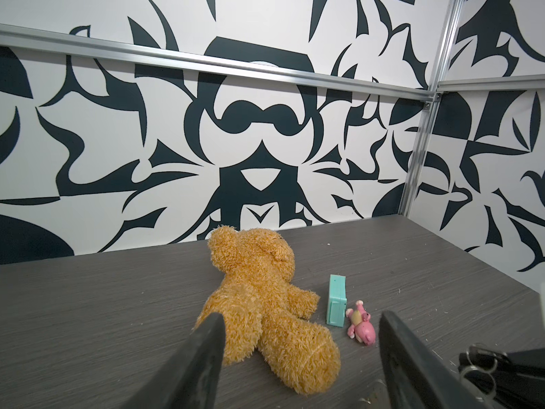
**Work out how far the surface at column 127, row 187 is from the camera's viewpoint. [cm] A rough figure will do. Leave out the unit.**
59

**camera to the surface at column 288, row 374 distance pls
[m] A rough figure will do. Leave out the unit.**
0.28

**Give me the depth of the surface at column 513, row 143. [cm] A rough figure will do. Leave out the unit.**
54

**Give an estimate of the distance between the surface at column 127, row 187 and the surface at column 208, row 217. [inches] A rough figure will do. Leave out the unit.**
8

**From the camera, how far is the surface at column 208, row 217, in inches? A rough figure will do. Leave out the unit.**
26

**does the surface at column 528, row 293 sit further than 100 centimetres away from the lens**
nope

